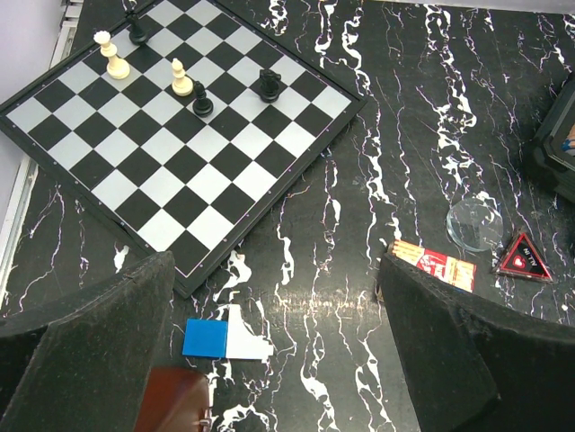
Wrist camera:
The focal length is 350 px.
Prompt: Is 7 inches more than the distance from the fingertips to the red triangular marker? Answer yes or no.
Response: No.

